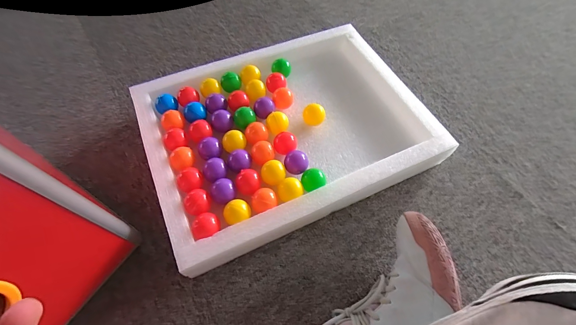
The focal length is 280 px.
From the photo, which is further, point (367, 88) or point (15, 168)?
point (367, 88)

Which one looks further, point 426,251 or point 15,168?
point 426,251

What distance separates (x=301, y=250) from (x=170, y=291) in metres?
0.189

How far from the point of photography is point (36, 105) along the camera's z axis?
0.538 meters

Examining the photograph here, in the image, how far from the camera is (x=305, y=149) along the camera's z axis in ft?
1.532

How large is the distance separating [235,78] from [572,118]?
64.9 centimetres

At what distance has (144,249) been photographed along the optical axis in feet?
1.357

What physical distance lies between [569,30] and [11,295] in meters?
1.111

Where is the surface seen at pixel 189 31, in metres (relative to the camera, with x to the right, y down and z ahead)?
(-0.226, -0.298, 0.648)

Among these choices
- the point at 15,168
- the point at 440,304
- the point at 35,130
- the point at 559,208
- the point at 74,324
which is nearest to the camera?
the point at 15,168

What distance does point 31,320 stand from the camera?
0.120 m

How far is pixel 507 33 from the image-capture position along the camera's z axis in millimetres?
670

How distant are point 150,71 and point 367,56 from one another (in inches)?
17.18

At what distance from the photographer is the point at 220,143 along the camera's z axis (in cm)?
43.9

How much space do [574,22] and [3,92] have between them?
127.8cm

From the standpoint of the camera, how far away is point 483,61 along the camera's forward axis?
2.045 feet

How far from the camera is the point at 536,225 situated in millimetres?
445

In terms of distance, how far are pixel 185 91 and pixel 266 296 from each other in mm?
352

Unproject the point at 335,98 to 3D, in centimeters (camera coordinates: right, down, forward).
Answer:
(8.6, -11.7, 51.6)

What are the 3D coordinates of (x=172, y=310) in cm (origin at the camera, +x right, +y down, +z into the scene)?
(-15.3, 19.6, 37.6)

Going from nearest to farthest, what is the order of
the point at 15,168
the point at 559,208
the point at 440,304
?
1. the point at 15,168
2. the point at 440,304
3. the point at 559,208

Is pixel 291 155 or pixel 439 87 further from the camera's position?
pixel 439 87

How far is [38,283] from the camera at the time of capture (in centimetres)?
45.5
